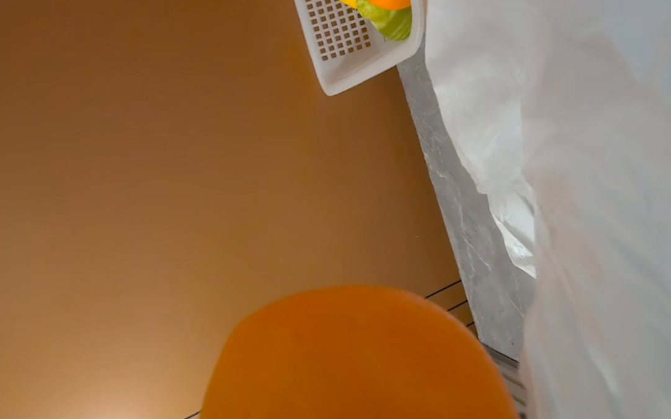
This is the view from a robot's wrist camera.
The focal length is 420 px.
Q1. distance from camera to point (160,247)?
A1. 0.595 metres

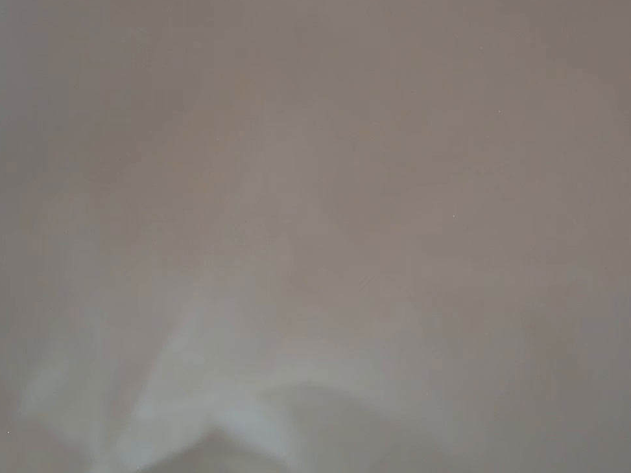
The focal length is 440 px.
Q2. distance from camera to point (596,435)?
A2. 0.113 metres

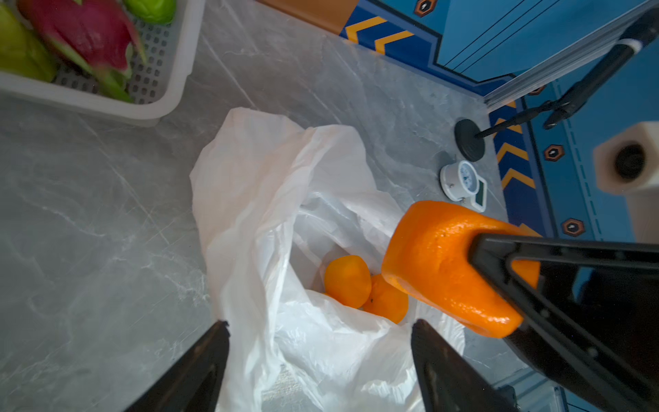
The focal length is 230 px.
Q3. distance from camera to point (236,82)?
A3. 0.379 metres

